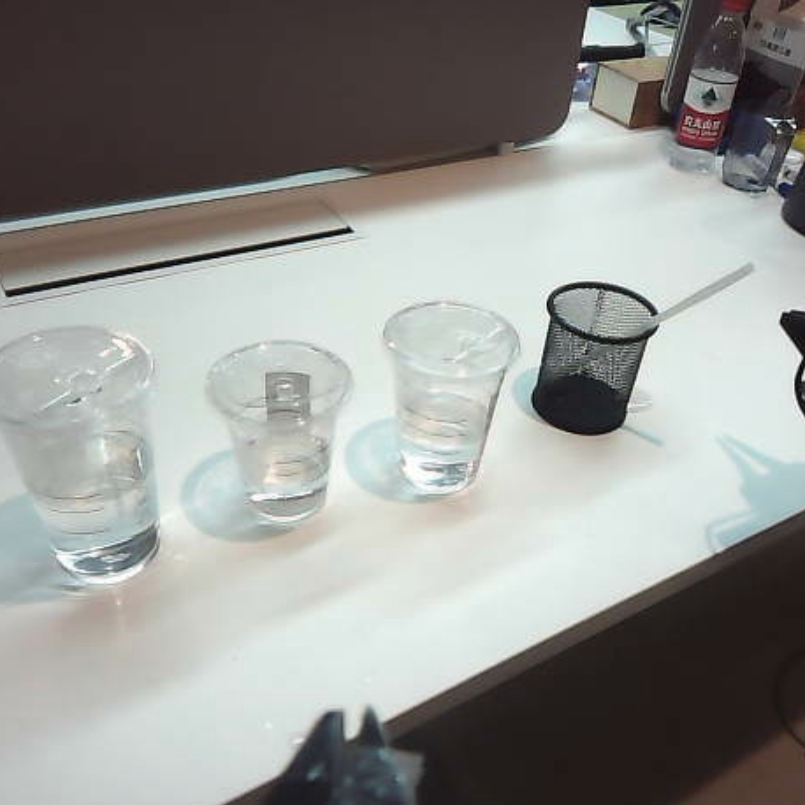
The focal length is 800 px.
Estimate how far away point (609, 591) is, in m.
0.551
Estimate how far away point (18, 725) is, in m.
0.445
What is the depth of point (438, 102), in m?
1.056
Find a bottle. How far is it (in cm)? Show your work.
Location: (716, 69)
Edge pixels: (690, 78), (734, 90)
Size in pixels = √((734 - 690)² + (90 - 78)²) = 46 px
Actual size ≈ 6.1 cm
Depth = focal length × actual size / size in pixels = 800 × 6.1 / 46 = 106.1 cm
